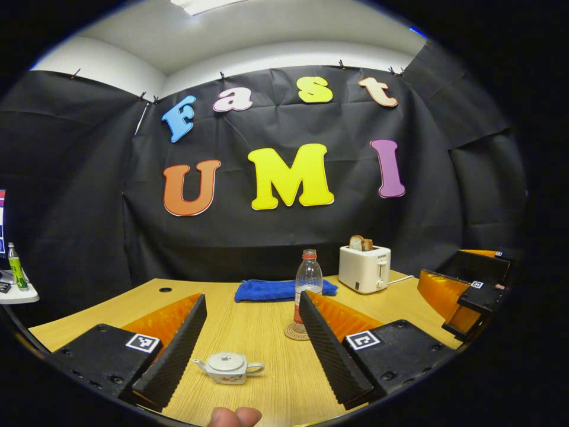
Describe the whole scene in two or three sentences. A light wooden table stands in front of black curtains hung with colourful letters spelling "Fast UMI". On the table are a small white teapot, a clear bottle on a round coaster, a blue cloth and a white toaster with bread in it. Black gripper jaws with orange parts reach in from the bottom, and fingertips show at the lower edge.
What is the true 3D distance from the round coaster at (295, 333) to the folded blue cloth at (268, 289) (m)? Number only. 0.261
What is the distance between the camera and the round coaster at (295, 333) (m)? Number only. 0.338
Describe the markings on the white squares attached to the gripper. They are square black-and-white fiducial tags with simple blocky patterns.
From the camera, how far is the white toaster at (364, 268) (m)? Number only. 0.522
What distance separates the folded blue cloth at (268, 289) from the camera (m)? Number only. 0.585
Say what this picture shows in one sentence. A gripper's wide-angle view shows a wooden table with a teapot, a plastic bottle, a blue cloth and a toaster, in front of black curtains with colourful letters.
